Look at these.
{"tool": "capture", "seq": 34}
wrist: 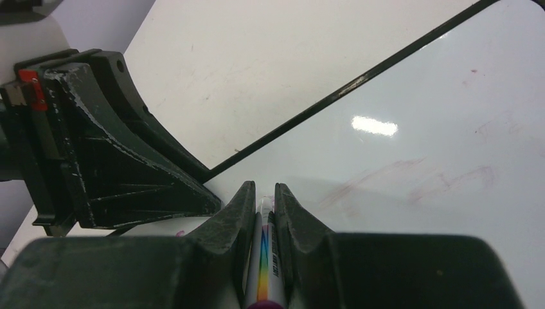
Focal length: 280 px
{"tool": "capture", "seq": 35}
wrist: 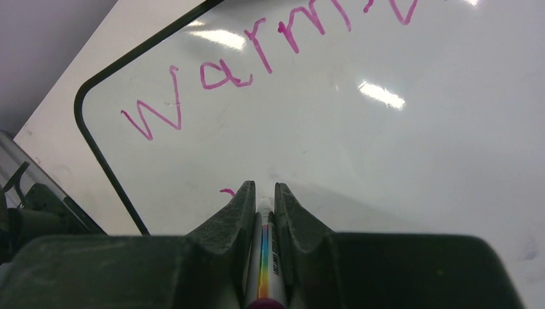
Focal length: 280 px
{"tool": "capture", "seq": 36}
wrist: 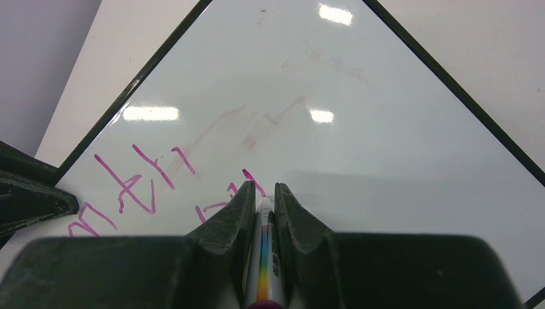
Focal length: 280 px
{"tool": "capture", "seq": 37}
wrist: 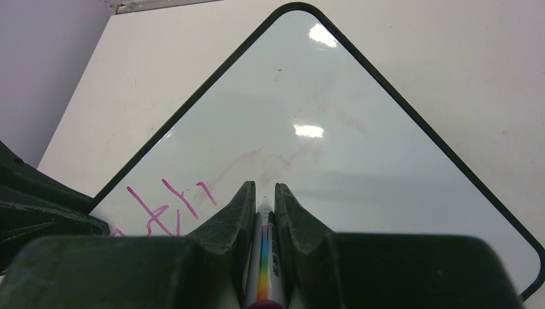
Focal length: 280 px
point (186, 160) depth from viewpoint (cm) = 21.3
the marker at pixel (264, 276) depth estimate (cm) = 7.6
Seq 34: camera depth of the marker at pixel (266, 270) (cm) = 7.8
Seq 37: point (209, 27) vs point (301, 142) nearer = point (301, 142)
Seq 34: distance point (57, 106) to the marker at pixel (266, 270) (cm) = 13.0
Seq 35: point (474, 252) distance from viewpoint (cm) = 3.2
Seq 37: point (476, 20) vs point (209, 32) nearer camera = point (476, 20)
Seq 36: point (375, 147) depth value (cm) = 17.4
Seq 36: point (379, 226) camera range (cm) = 18.1
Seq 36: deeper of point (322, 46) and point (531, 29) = point (531, 29)
